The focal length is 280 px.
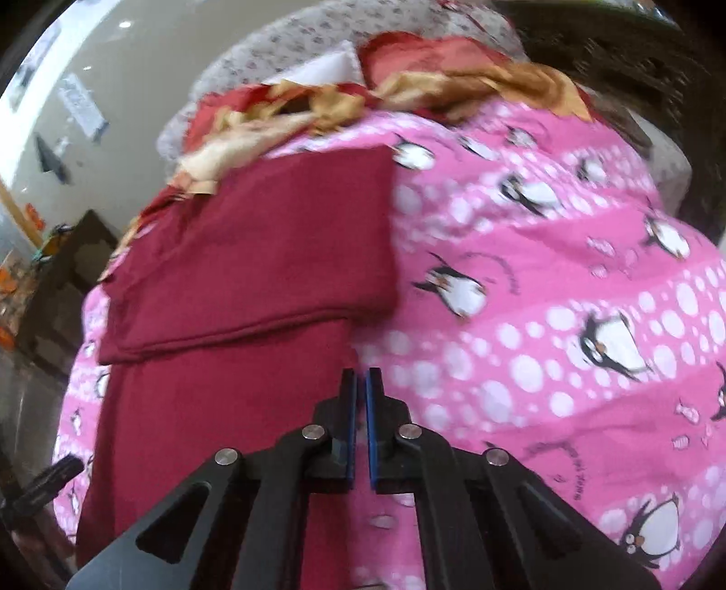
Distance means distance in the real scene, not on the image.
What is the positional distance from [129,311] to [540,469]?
1.360 ft

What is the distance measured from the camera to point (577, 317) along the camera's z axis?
13.0cm

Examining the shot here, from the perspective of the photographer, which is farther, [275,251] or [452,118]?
[452,118]

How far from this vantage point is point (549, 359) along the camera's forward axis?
0.127m

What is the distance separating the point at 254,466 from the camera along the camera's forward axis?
63 millimetres

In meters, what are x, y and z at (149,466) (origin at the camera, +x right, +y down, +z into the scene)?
(-0.185, 0.145, 0.153)

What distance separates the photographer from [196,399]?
0.561ft

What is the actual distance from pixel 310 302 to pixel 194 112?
1002 millimetres

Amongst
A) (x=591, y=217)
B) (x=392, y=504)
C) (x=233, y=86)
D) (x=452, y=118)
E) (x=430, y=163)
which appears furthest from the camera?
(x=233, y=86)

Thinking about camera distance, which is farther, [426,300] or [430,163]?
[430,163]

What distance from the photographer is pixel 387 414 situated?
0.284 ft

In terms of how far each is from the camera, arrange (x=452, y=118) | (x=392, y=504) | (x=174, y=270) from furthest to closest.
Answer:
(x=452, y=118) > (x=174, y=270) > (x=392, y=504)

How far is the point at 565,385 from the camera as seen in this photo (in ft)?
0.379

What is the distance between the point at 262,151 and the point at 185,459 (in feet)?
1.169

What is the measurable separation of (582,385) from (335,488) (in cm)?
13.5

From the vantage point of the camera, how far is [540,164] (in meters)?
0.256

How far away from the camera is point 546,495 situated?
0.044 m

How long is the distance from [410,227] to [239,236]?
13.7 centimetres

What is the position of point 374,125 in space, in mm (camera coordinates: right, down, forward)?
(12, -181, 260)

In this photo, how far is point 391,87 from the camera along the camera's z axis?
1.105ft

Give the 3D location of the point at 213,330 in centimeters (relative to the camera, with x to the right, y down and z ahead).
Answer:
(-11.2, 2.5, 18.6)

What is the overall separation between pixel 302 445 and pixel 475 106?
17.91 inches
